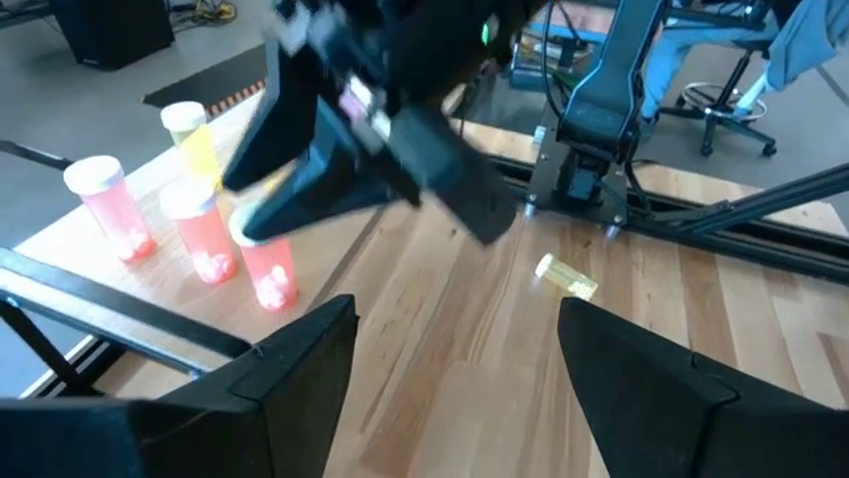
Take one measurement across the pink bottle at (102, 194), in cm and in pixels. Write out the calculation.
Physical span ~ 6.5 cm
Edges: (86, 158), (131, 260)
Span in pixels = sqrt((131 - 86)**2 + (260 - 158)**2) = 111 px
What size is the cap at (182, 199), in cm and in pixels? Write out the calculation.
Physical span ~ 2.9 cm
Edges: (159, 199), (215, 199)
Span in pixels = 215 - 159 = 56 px
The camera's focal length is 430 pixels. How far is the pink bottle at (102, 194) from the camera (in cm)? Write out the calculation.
Distance = focal length * physical span / span in pixels = 430 * 6.5 / 111 = 25.2 cm
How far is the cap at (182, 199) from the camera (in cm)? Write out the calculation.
Distance = focal length * physical span / span in pixels = 430 * 2.9 / 56 = 22.3 cm
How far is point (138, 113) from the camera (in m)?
2.336
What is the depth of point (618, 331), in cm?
8.5
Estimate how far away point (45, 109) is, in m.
2.304
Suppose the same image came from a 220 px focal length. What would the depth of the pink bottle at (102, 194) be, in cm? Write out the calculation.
Distance = focal length * physical span / span in pixels = 220 * 6.5 / 111 = 12.9 cm
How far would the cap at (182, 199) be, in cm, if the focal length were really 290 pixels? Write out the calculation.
Distance = focal length * physical span / span in pixels = 290 * 2.9 / 56 = 15.0 cm
